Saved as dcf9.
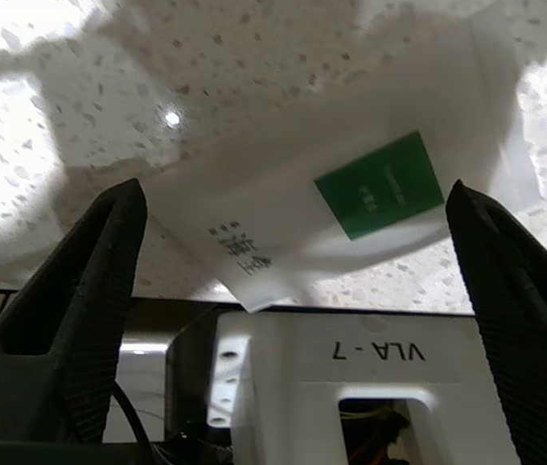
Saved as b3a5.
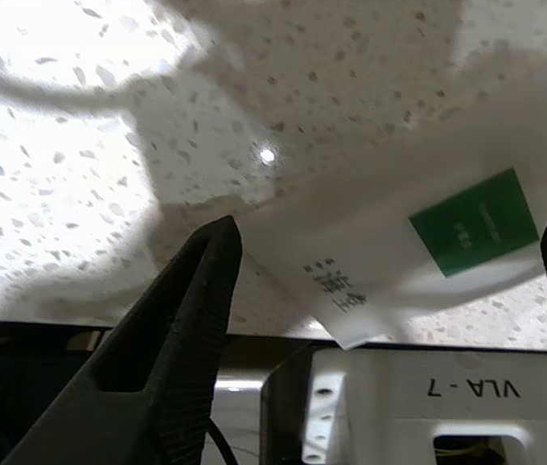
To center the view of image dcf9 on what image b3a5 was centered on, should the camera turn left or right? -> Left
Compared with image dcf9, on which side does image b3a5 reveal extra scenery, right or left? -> Left
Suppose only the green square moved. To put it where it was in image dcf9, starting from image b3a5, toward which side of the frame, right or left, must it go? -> Left
